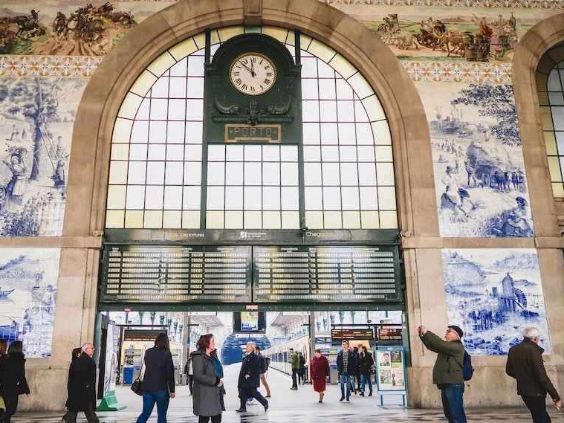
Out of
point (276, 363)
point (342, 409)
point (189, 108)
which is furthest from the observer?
point (276, 363)

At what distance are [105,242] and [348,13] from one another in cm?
919

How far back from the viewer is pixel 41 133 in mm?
12604

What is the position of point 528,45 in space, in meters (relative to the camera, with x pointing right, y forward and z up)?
(6.87, 14.22, 4.62)

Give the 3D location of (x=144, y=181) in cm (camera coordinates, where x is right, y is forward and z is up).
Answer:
(-362, 1294, 80)

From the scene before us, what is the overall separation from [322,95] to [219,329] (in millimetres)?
45319

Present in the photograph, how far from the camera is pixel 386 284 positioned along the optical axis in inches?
483

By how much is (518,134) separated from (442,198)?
2.87 metres

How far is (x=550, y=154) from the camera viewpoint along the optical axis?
1399 cm

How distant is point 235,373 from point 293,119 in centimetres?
2673

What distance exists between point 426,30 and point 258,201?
679 cm

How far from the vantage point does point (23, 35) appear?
43.3ft

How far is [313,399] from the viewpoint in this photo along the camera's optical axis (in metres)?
14.5

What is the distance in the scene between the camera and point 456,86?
45.3 ft

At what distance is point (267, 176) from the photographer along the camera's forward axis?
1322 cm

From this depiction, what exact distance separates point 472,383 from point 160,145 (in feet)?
31.9

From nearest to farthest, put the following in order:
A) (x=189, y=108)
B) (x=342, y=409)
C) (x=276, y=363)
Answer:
(x=342, y=409)
(x=189, y=108)
(x=276, y=363)

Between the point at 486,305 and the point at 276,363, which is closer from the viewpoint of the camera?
the point at 486,305

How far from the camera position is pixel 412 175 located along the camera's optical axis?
13033mm

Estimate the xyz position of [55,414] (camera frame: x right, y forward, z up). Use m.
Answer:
(-4.88, 10.42, -4.37)

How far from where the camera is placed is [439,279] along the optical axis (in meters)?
12.3

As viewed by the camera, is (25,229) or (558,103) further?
(558,103)

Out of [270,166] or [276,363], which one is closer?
[270,166]
